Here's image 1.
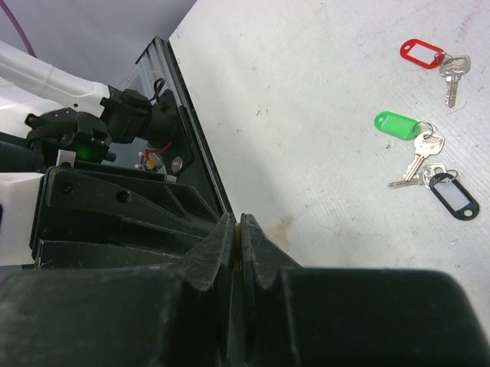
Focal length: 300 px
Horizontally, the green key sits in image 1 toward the right.
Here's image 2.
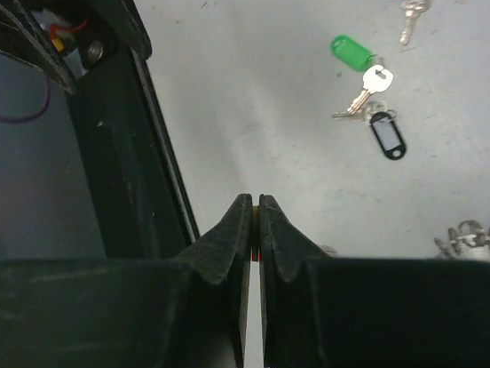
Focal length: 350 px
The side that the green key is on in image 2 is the right.
